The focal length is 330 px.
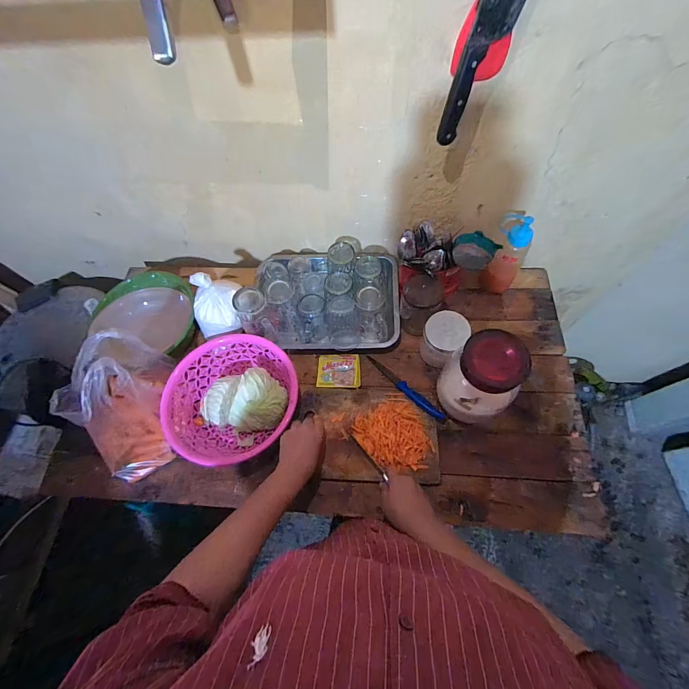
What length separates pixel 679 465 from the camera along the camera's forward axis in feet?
3.983

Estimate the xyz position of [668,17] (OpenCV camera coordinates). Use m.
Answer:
(0.402, -0.405, 0.416)

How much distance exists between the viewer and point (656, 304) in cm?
130.7

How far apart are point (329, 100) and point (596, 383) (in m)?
1.259

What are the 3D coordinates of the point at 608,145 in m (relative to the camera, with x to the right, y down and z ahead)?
(0.445, -0.334, 0.562)

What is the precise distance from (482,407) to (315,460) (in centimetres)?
30.7

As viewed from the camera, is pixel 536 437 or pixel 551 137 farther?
pixel 536 437

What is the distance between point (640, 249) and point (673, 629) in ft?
4.186

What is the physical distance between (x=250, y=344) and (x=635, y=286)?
1.552 metres

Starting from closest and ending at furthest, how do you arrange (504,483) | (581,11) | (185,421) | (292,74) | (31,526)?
(581,11) < (292,74) < (504,483) < (185,421) < (31,526)

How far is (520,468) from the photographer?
0.631m

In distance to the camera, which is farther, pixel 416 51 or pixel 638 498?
pixel 638 498

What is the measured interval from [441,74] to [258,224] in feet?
1.575

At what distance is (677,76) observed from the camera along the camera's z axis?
1.538 ft

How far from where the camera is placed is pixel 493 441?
2.139 ft

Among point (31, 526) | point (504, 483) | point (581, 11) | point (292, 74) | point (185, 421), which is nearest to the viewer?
point (581, 11)

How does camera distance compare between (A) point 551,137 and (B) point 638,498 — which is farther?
(B) point 638,498

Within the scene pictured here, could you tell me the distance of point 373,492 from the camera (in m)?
0.649

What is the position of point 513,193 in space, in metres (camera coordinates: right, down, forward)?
(0.328, -0.292, 0.649)

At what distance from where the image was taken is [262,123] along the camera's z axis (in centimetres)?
58.7

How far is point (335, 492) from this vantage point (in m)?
0.629

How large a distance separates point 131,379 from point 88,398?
0.224ft

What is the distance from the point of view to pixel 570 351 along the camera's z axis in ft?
4.975
